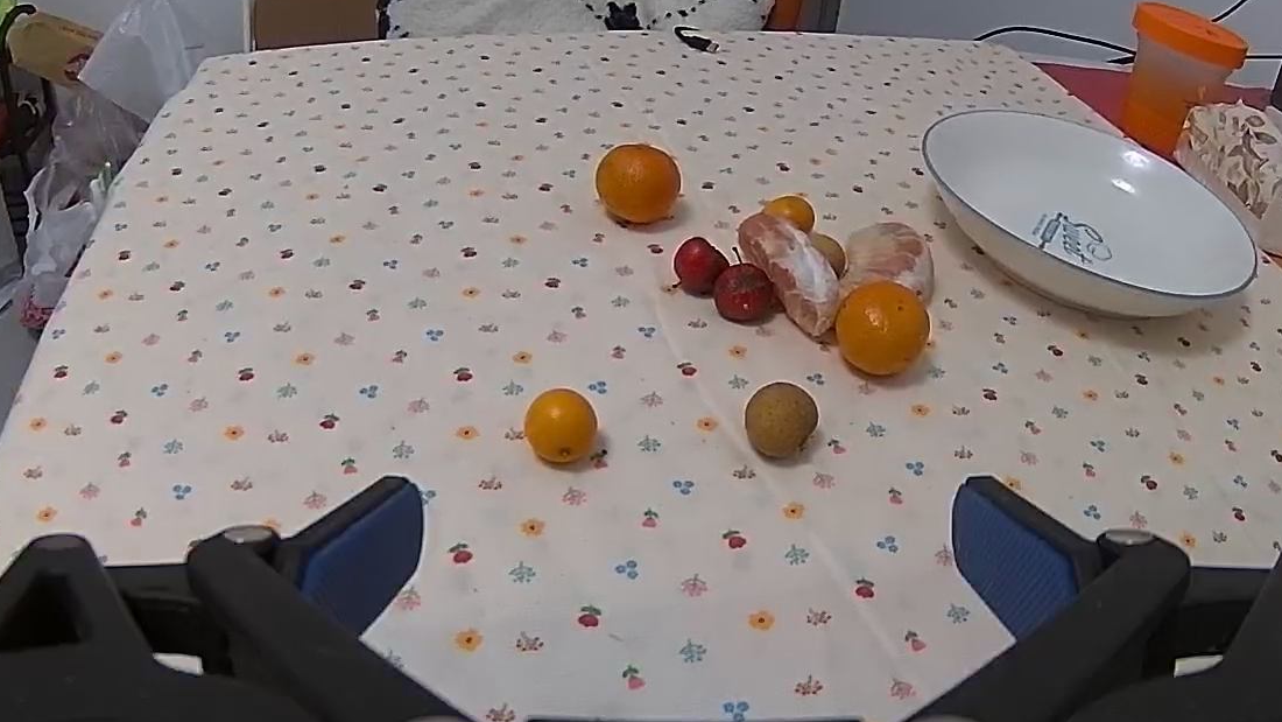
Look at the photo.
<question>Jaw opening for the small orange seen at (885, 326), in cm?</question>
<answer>3.8</answer>
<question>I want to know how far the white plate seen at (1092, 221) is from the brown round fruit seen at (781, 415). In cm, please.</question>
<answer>29.5</answer>
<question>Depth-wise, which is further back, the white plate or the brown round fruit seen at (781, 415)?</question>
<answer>white plate</answer>
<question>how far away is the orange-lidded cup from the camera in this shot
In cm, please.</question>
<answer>58.6</answer>
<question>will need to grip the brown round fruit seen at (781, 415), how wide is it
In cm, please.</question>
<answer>2.6</answer>
